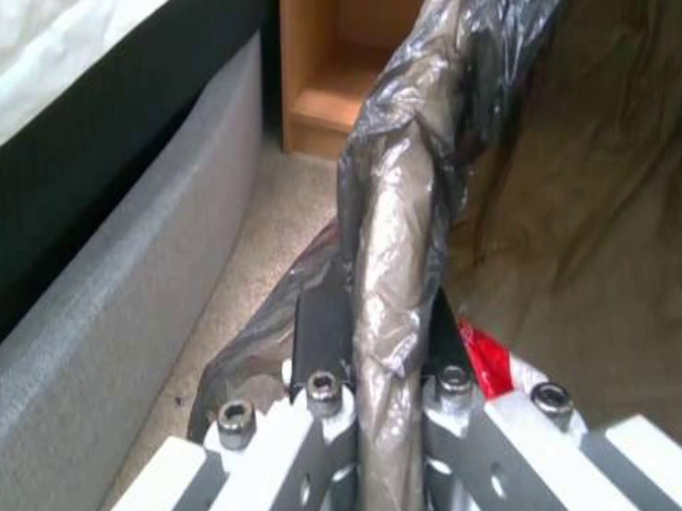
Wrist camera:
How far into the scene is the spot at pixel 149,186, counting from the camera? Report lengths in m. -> 0.509
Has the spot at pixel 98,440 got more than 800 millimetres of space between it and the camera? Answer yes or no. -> No.
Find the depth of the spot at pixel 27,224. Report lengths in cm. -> 37.6
